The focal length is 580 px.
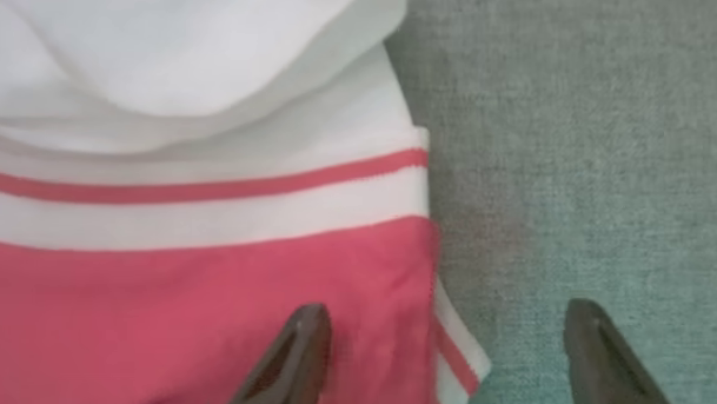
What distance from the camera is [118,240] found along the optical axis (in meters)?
0.127

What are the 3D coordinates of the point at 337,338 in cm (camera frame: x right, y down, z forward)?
(-0.4, 2.7, 11.3)

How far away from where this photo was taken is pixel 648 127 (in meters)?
0.123

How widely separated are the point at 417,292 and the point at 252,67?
2.08 inches

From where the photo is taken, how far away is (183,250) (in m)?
0.125

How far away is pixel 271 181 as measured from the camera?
0.407 feet

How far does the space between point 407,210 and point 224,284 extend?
0.131 ft

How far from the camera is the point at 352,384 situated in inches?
4.37

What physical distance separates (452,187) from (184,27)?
0.062m

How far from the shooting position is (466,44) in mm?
131

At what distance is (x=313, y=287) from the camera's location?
116 millimetres

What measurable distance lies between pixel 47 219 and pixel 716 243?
143 millimetres

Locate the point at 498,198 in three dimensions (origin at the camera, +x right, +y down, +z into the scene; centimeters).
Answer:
(3.1, -0.1, 12.5)

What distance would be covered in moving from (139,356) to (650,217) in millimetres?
111

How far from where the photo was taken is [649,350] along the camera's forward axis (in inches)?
4.61

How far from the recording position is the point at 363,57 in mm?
123

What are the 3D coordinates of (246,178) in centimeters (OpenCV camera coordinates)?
(-2.3, -0.5, 12.5)

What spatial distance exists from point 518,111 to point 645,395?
7.0 centimetres
